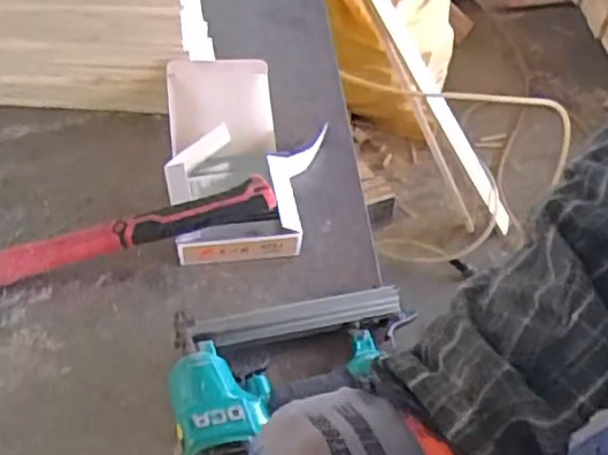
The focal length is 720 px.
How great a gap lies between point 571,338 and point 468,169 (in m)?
1.52

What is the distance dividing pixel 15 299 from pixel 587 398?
1.781 ft

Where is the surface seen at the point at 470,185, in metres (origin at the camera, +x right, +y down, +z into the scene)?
(0.419, -0.105, 1.832)

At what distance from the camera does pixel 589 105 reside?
2153mm

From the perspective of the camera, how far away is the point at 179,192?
2.521 ft

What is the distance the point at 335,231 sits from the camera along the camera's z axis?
76.6 cm

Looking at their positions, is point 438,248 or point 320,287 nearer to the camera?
point 320,287

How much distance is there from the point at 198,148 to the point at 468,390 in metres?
0.54

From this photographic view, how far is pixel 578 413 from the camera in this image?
0.31m

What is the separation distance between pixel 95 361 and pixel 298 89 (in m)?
0.46

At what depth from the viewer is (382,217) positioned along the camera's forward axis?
1.88m

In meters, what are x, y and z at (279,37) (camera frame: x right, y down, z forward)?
(-0.035, -0.275, 1.053)

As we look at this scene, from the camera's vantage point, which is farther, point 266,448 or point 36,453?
point 36,453

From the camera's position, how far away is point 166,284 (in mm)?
702

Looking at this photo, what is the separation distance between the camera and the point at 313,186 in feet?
2.65

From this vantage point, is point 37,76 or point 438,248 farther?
point 438,248

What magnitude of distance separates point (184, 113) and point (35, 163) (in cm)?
18.3

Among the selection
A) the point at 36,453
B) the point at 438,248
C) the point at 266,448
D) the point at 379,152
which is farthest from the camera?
the point at 379,152

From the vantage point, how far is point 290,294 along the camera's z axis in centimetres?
71.0

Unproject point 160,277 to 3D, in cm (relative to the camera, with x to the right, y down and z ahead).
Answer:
(-14.2, 5.0, 70.8)

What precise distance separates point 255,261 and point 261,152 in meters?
0.15

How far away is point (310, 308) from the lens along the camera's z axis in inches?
25.96

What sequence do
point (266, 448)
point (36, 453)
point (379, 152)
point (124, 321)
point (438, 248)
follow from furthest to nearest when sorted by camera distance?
point (379, 152)
point (438, 248)
point (124, 321)
point (36, 453)
point (266, 448)
